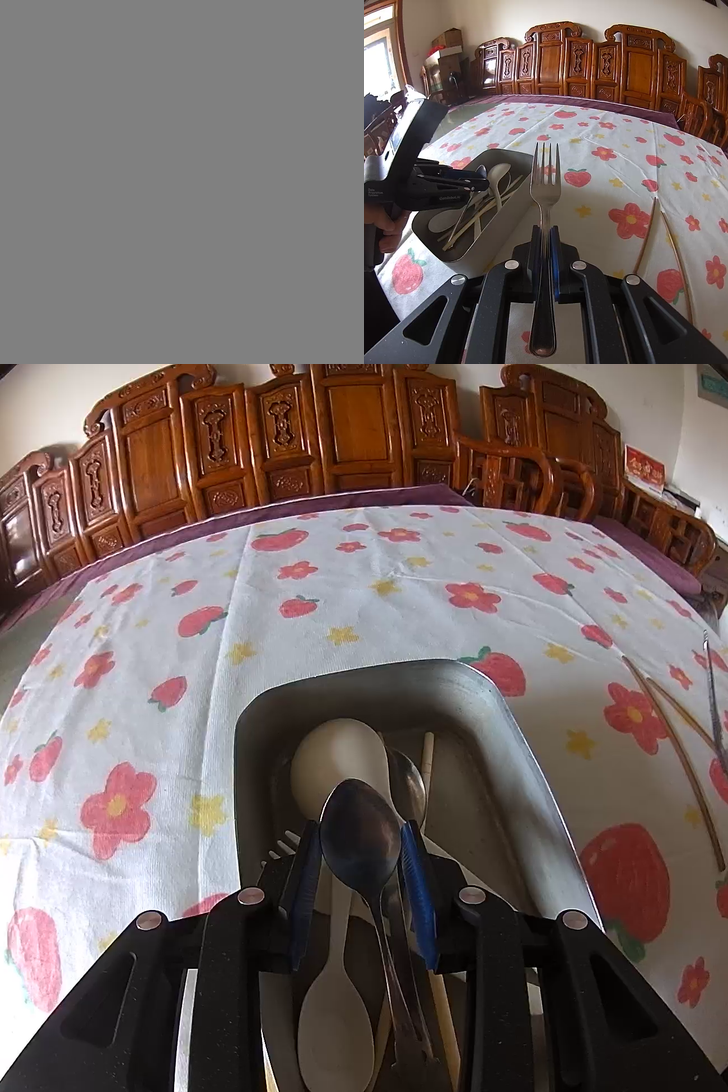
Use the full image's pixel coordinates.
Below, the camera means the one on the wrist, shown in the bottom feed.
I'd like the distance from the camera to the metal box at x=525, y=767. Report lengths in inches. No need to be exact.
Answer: 5 inches
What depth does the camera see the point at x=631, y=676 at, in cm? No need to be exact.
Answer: 24 centimetres
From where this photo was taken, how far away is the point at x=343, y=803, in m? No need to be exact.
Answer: 0.12 metres
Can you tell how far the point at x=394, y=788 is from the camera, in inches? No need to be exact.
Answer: 6 inches
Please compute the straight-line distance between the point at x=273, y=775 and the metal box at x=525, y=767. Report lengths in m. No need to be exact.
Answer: 0.13 metres
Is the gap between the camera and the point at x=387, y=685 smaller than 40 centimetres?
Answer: yes
